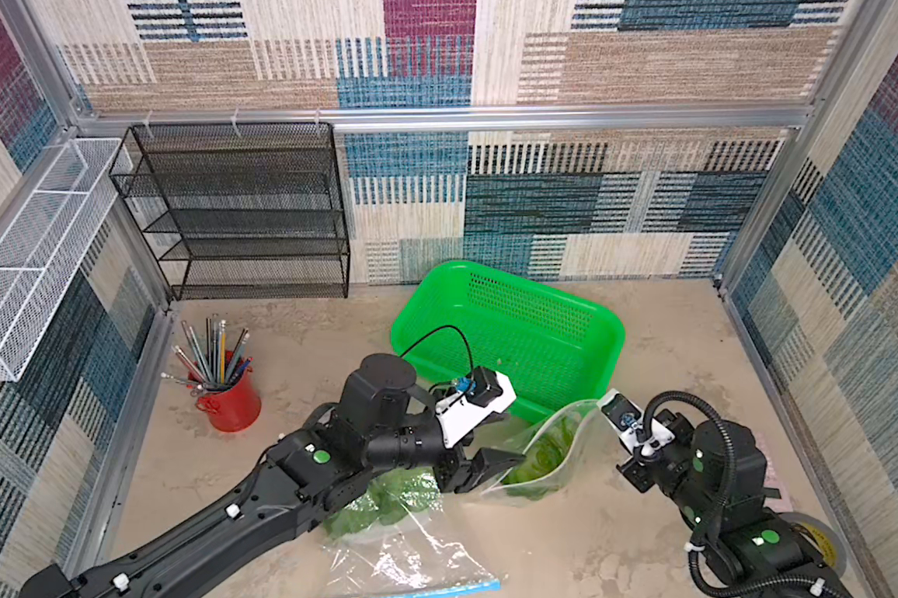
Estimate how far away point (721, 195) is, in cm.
111.0
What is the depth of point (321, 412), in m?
0.60
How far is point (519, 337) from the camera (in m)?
1.14
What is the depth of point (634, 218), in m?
1.16
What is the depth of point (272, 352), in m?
1.17
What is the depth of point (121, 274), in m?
1.12
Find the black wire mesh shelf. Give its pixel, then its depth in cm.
(226, 210), 111.4 cm
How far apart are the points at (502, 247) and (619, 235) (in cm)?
23.6
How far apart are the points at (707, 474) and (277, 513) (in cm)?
42.7
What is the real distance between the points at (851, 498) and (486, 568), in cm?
59.7
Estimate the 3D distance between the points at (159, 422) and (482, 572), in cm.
62.0
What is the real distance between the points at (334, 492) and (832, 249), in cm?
89.2
